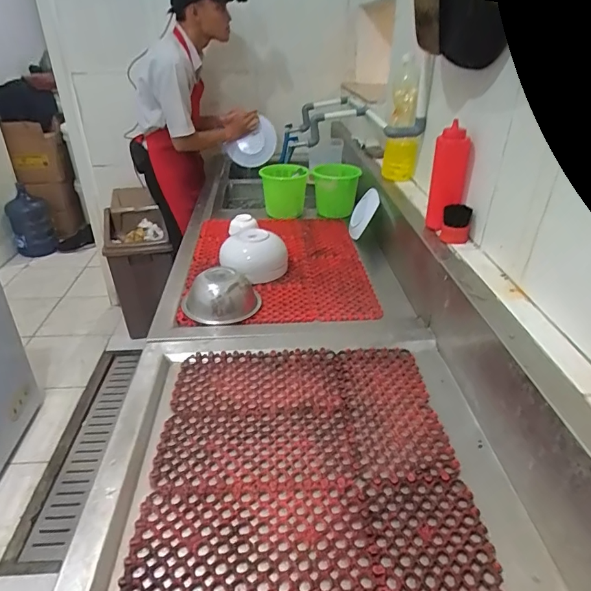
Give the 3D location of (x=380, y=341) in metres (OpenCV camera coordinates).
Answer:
(0.164, 0.090, 0.872)

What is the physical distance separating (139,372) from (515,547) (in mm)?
627

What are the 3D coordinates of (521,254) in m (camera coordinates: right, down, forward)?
(0.375, -0.067, 0.744)

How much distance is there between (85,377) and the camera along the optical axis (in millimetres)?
2344

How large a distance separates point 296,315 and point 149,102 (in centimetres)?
112.8

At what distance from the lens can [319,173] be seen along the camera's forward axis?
4.762 feet

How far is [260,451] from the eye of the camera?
661mm

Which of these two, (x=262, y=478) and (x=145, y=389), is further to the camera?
(x=145, y=389)

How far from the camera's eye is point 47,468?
176.9 centimetres

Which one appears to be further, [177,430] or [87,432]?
[87,432]

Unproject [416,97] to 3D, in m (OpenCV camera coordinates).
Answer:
(0.322, -0.528, 1.197)

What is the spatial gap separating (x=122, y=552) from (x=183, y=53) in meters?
1.497

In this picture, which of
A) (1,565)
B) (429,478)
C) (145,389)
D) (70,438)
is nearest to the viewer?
(429,478)

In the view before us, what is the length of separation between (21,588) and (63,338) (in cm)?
153.5

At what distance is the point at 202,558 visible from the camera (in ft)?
1.719

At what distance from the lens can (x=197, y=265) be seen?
1.199 metres

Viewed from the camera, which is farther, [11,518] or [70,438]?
[70,438]

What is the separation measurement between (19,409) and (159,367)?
4.671ft

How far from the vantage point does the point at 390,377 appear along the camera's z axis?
799 millimetres

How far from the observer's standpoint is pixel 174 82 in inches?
57.09

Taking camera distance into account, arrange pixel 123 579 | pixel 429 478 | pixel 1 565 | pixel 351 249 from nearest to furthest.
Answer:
pixel 123 579, pixel 429 478, pixel 351 249, pixel 1 565

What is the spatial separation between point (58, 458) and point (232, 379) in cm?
143.7

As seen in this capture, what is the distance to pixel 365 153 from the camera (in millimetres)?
1578
